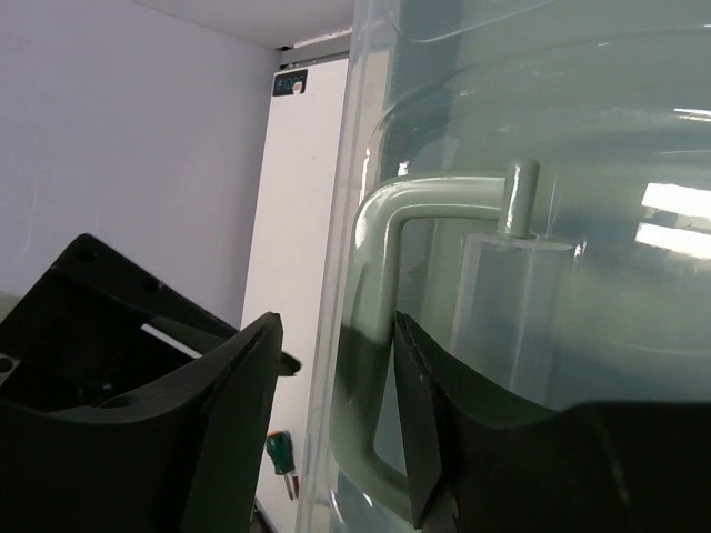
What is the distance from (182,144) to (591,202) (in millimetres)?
662

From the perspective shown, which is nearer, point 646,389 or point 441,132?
point 646,389

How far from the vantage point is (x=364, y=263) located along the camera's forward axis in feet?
0.456

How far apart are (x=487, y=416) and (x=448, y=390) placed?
0.060 feet

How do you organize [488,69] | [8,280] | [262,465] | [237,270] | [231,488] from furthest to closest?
[237,270] → [262,465] → [8,280] → [488,69] → [231,488]

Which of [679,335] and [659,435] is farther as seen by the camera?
[679,335]

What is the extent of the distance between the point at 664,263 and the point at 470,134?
10.5 cm

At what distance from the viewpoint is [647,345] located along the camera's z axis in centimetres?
16.8

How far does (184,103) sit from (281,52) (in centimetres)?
18.1

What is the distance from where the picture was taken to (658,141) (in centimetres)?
16.7

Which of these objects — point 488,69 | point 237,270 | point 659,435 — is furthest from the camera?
point 237,270

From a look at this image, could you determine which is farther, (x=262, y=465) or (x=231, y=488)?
(x=262, y=465)

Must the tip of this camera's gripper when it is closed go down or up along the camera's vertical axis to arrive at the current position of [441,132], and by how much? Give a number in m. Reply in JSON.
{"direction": "up", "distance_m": 0.089}

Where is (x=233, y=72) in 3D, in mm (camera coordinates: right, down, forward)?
(-201, -330, 712)

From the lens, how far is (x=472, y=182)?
0.126m

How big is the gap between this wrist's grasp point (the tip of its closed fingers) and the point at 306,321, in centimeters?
47.2

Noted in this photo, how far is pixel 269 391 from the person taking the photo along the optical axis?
4.98 inches

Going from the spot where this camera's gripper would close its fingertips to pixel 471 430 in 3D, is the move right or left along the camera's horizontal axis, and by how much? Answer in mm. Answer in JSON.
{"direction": "right", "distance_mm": 21}

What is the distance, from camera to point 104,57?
23.88 inches

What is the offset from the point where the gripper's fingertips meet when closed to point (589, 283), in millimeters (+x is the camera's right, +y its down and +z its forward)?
(104, -12, 32)

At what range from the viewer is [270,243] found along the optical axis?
2.332ft

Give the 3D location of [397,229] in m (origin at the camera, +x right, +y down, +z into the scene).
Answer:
(0.013, -0.014, 0.138)

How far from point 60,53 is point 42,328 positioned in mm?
561

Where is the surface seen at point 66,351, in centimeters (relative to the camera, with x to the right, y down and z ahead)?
(-13.3, 3.6, 19.8)

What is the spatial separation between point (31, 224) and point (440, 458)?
72.5cm

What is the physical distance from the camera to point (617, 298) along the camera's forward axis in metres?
0.174

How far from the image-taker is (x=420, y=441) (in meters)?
0.091
